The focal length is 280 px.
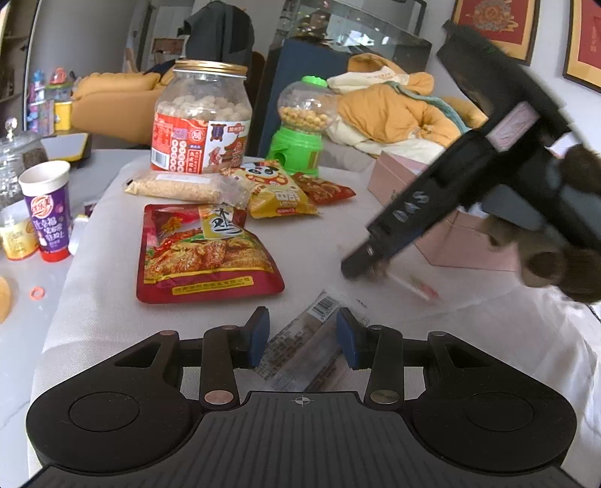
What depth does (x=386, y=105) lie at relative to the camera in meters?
0.976

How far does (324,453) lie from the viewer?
4.5 centimetres

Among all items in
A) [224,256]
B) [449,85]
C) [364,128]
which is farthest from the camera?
[449,85]

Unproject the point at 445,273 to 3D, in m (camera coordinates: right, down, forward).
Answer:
(0.154, 0.027, 0.274)

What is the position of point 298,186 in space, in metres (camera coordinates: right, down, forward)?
(-0.004, -0.074, 0.330)

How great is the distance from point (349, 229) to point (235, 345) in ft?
0.746

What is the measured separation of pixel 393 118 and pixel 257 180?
2.931 feet

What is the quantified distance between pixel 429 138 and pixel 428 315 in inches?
36.38

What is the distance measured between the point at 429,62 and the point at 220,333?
210.5cm

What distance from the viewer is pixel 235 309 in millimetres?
170

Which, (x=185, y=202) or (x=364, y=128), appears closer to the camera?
(x=185, y=202)

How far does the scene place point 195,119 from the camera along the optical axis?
253 millimetres

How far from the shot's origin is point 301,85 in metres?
0.340

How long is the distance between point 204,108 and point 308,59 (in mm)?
1387

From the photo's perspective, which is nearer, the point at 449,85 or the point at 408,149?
the point at 408,149

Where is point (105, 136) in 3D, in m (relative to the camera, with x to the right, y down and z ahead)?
(-1.086, -0.618, 1.190)

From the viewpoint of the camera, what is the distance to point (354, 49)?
4.607 feet

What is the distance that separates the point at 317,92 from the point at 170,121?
20.2 centimetres

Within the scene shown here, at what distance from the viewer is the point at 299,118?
0.350 m

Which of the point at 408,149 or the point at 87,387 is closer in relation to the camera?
the point at 87,387

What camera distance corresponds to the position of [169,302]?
15.2 cm

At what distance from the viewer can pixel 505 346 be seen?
0.195 metres

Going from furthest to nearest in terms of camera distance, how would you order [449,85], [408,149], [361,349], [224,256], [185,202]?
[449,85], [408,149], [185,202], [224,256], [361,349]
